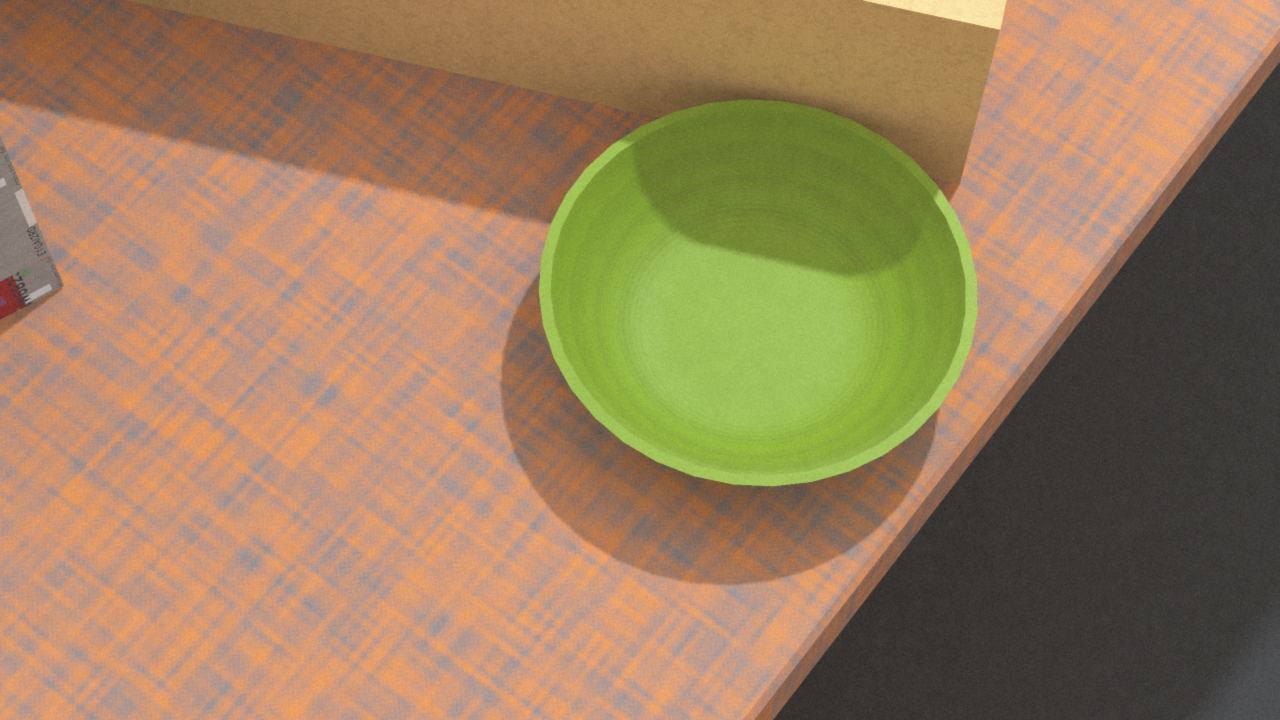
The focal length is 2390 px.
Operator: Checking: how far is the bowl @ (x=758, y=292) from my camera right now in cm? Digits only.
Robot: 64.2
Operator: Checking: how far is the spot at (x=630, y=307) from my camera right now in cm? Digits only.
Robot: 63.8
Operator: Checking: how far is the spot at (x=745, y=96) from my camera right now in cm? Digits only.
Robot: 65.0
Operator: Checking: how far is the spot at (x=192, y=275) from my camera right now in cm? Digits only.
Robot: 64.6
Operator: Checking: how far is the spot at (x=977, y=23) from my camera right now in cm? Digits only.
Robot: 59.6
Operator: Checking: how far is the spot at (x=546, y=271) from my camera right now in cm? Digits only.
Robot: 61.8
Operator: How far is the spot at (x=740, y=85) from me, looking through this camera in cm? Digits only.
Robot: 64.6
